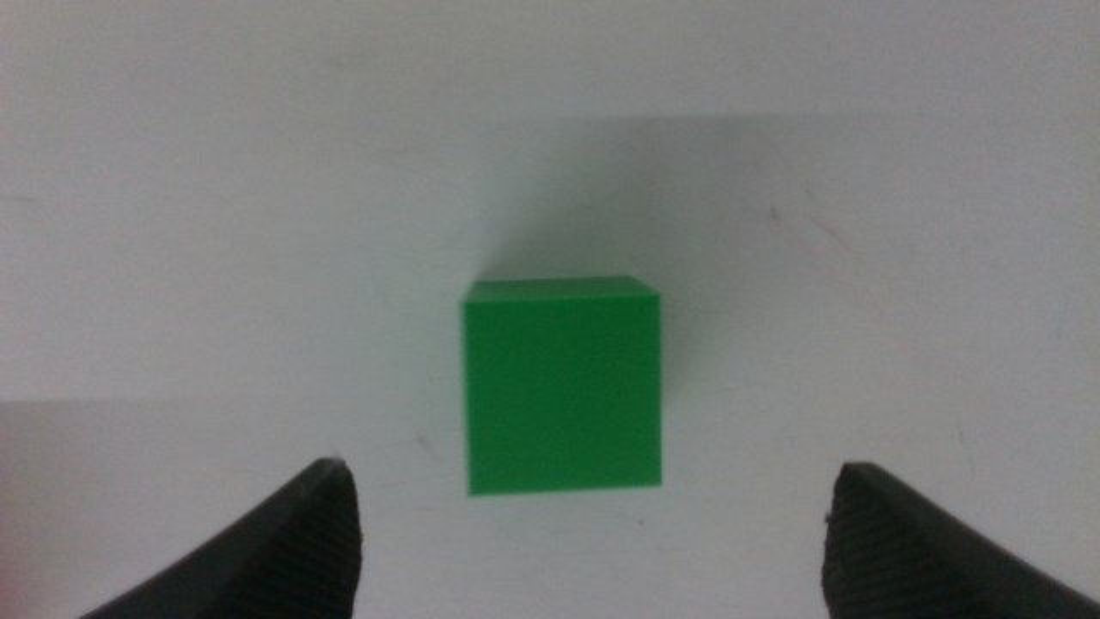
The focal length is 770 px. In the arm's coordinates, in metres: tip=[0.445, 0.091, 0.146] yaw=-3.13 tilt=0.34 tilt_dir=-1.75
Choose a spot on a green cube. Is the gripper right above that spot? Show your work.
Green cube: at (562, 386)
Going straight down, the gripper lands at: (551, 431)
Error right in the image ~ 0.003 m
Error up in the image ~ 0.012 m
Image right, in the arm's axes = (cos(yaw), sin(yaw)) = (cos(-3.13), sin(-3.13)) = (-1.000, -0.012)
Image up, in the arm's axes = (-sin(yaw), cos(yaw)) = (0.012, -1.000)
Move = error right * image right + error up * image up = 0.003 * (-1.000, -0.012) + 0.012 * (0.012, -1.000) = (-0.003, -0.012) m
New position = tip + move = (0.445, 0.091) + (-0.003, -0.012) = (0.442, 0.079) m
Length of the move = sqrt((-0.003)**2 + (-0.012)**2) = 0.012 m
Lined up (within 0.02 m)? 0.012 < 0.02, so yes
